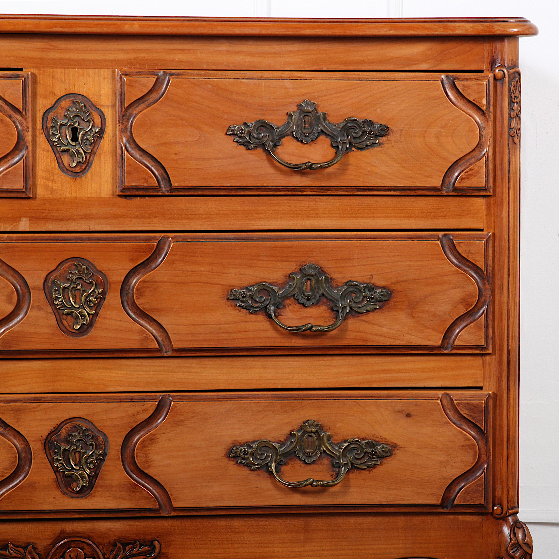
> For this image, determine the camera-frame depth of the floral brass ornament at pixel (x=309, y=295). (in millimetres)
988 millimetres
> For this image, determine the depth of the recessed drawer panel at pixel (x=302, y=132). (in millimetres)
979 millimetres
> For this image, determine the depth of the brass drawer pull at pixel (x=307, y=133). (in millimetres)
980 millimetres
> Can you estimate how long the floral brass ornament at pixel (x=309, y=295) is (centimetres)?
21.7 centimetres
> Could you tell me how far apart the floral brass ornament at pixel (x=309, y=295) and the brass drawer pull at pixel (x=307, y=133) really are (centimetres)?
21.6 centimetres
